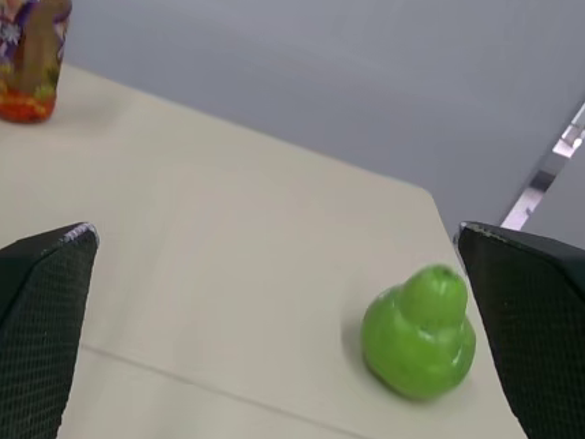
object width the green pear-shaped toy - 0.069 m
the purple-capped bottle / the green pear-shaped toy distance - 0.372 m
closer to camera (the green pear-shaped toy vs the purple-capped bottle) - the green pear-shaped toy
